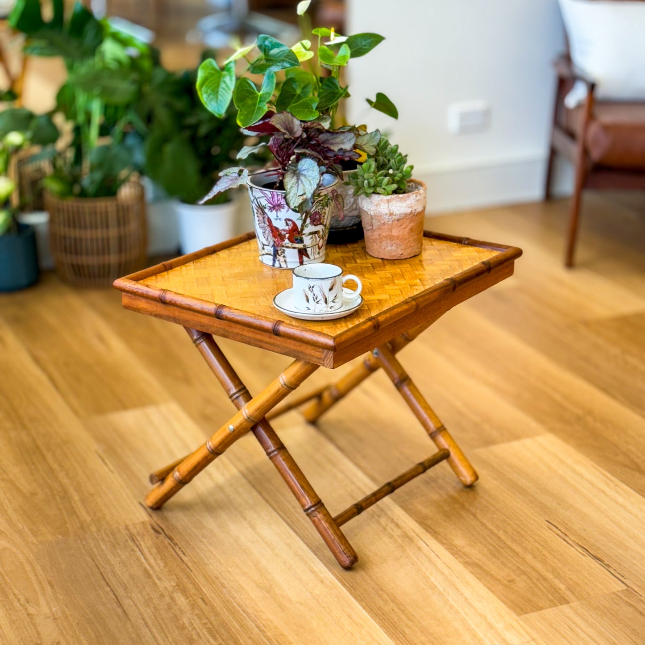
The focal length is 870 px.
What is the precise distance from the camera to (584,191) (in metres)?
3.77

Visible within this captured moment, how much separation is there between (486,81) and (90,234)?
1.70 m

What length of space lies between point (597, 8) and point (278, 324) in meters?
2.22

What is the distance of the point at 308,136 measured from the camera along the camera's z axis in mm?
1598

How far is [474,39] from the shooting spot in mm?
3406

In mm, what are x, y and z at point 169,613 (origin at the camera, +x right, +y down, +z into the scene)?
(-275, 525, 1564)

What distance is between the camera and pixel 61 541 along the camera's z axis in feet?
5.75

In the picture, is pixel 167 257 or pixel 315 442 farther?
pixel 167 257

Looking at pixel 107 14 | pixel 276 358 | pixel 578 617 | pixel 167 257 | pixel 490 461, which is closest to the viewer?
pixel 578 617

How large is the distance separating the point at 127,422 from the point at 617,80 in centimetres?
211

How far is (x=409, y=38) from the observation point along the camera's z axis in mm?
3299

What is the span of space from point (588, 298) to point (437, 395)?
0.85 meters

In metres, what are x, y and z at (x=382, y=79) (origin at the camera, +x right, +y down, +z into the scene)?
(0.23, -0.93, 3.33)

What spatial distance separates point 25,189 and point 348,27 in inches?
51.8

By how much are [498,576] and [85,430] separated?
1.06 m

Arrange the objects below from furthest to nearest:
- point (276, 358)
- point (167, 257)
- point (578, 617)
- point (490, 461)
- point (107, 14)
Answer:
point (107, 14)
point (167, 257)
point (276, 358)
point (490, 461)
point (578, 617)

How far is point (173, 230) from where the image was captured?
126 inches

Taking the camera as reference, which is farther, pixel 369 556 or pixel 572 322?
pixel 572 322

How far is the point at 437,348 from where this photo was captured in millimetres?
2561

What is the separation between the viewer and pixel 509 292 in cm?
291

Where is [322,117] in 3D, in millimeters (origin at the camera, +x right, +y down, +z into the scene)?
(-1, -382, 1616)

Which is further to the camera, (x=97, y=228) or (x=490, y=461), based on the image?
(x=97, y=228)

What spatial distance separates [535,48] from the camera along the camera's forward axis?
352 cm
